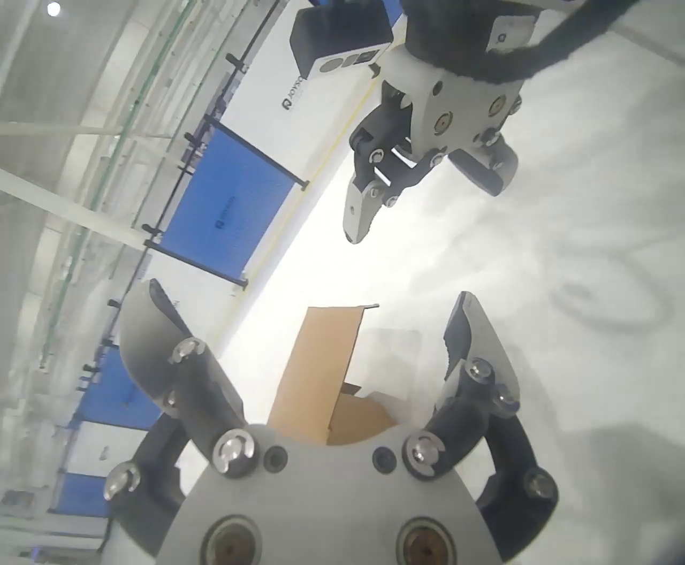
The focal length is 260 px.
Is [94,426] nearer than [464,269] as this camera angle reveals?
No

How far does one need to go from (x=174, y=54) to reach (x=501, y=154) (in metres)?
6.144

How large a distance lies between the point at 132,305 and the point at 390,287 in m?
0.240

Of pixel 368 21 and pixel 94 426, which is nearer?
pixel 368 21

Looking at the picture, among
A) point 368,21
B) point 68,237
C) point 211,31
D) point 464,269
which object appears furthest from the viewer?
point 211,31

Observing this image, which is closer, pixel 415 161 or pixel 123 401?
pixel 415 161

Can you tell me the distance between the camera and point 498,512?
0.198ft

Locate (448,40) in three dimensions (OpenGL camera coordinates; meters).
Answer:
(0.047, 0.099, -0.098)

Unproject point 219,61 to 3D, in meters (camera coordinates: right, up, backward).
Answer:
(-1.974, 3.825, -4.209)

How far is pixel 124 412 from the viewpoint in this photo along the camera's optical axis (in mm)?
4014

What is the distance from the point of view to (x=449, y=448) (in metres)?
0.063

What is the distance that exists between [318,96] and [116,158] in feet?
12.121

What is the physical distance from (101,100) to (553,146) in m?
6.000

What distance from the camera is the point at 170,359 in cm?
7.7

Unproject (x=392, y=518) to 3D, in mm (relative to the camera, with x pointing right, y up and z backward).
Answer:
(12, -48, -49)

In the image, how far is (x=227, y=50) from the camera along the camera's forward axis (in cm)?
430.4

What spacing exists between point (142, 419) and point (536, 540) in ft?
18.663

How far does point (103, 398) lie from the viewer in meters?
3.819

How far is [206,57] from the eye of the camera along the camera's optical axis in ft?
13.867

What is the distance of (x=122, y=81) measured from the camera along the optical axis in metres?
3.793

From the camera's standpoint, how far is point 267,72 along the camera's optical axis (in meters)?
2.453

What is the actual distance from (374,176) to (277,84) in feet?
10.277

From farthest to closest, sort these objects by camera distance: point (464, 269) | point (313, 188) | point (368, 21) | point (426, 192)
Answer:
point (313, 188) → point (426, 192) → point (464, 269) → point (368, 21)
